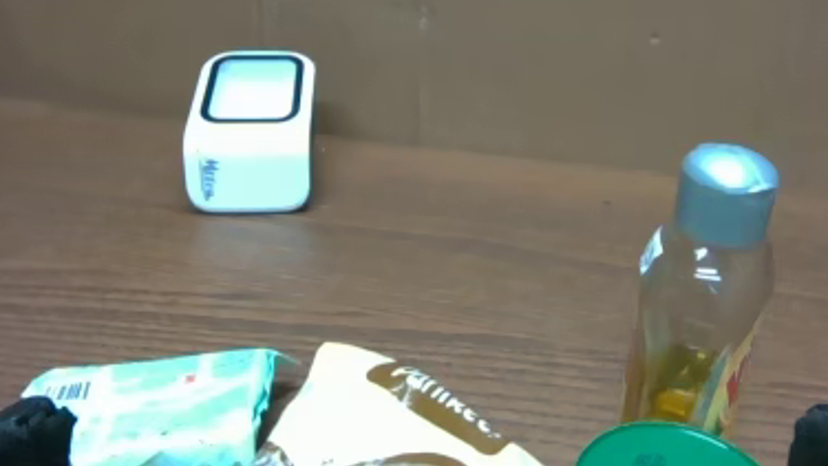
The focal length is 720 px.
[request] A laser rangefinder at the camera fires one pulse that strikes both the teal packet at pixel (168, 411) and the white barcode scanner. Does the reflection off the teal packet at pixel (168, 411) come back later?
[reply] No.
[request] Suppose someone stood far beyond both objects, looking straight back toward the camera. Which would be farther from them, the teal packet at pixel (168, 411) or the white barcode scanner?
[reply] The teal packet.
